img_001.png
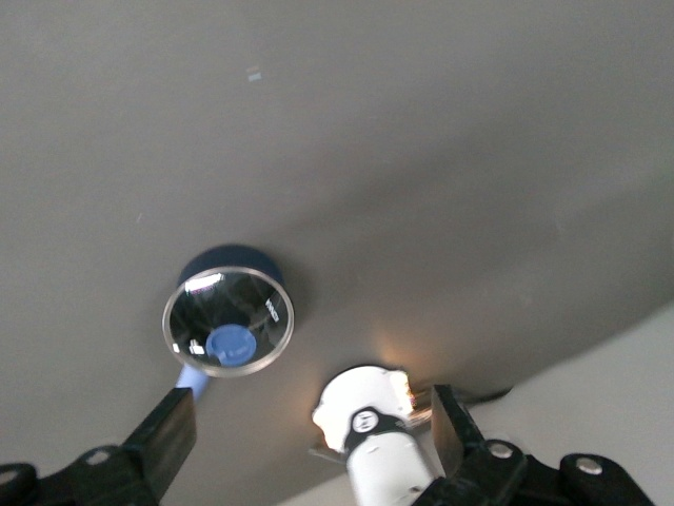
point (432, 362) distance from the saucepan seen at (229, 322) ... 419 mm
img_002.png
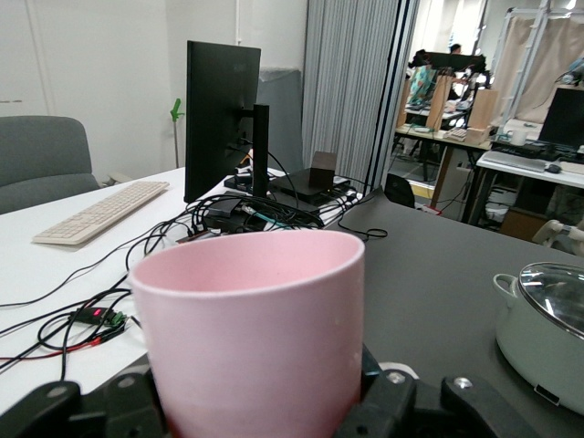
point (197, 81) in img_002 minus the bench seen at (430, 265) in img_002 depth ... -229 mm
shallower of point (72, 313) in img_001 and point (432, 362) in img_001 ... Point (72, 313) in img_001
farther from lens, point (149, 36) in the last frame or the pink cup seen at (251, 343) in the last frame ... Point (149, 36) in the last frame
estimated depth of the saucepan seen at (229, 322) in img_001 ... 541 mm
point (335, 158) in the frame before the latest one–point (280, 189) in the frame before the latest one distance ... 88 mm
